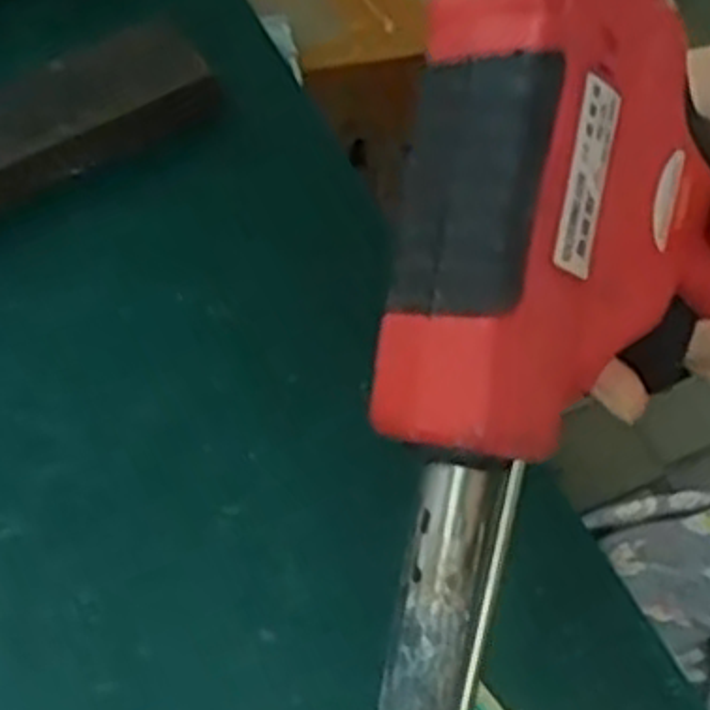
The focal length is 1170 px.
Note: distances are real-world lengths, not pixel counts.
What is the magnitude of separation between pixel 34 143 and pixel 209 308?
6.7cm

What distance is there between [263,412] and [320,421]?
0.049 ft

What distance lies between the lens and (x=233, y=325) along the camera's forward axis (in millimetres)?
317

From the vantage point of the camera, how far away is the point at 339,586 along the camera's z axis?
0.270 metres

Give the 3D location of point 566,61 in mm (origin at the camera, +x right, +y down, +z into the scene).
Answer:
(34, -46, 198)

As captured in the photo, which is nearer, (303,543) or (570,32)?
(570,32)

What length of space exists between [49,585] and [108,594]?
14 mm

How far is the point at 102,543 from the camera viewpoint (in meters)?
0.278

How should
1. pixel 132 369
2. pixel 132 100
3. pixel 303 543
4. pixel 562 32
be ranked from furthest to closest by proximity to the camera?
pixel 132 100 > pixel 132 369 > pixel 303 543 > pixel 562 32

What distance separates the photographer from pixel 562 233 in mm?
202

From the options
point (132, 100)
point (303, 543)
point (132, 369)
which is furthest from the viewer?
point (132, 100)

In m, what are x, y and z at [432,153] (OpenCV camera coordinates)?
(0.013, -0.033, 0.205)

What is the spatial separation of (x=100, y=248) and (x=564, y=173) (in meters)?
0.170

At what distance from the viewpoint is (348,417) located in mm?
296

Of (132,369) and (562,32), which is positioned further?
(132,369)

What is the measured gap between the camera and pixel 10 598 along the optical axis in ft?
0.880

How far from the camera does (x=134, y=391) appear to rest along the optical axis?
306 mm

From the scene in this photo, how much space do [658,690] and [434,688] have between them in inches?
3.29

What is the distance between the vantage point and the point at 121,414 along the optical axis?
302mm

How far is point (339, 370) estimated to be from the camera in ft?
1.003

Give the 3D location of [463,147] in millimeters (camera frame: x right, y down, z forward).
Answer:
(18, -34, 201)

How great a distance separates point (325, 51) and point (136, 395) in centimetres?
55.1
